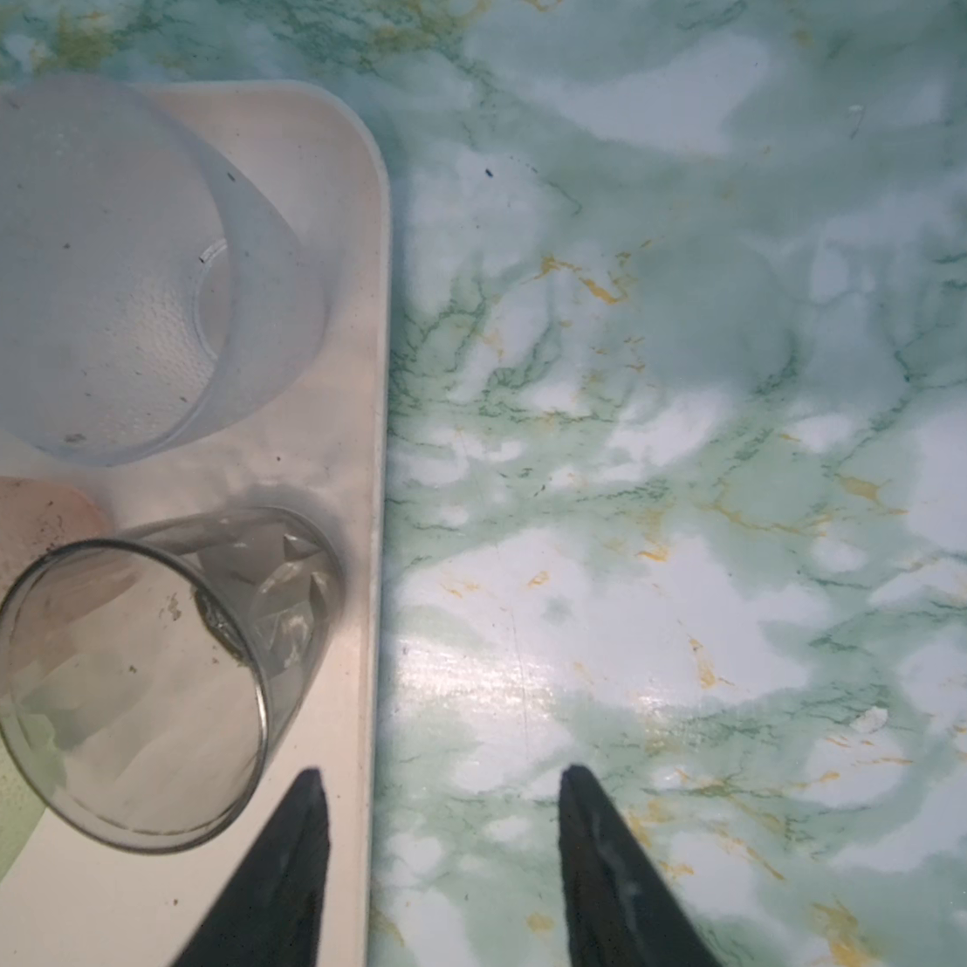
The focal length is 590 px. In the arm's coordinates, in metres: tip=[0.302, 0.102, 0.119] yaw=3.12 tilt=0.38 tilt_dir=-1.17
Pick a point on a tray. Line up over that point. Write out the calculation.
Tray: at (88, 918)
Going straight down, the gripper lands at: (484, 580)
Gap right in the image ~ -0.170 m
Gap up in the image ~ -0.149 m
Image right, in the arm's axes = (cos(yaw), sin(yaw)) = (cos(3.12), sin(3.12)) = (-1.000, 0.022)
Image up, in the arm's axes = (-sin(yaw), cos(yaw)) = (-0.022, -1.000)
Move = gap right * image right + gap up * image up = -0.170 * (-1.000, 0.022) + (-0.149) * (-0.022, -1.000) = (0.173, 0.145) m
New position = tip + move = (0.302, 0.102) + (0.173, 0.145) = (0.475, 0.247) m
Length of the move = sqrt(0.173**2 + 0.145**2) = 0.226 m
Lined up before the move (within 0.02 m)? 0.226 >= 0.02, so no
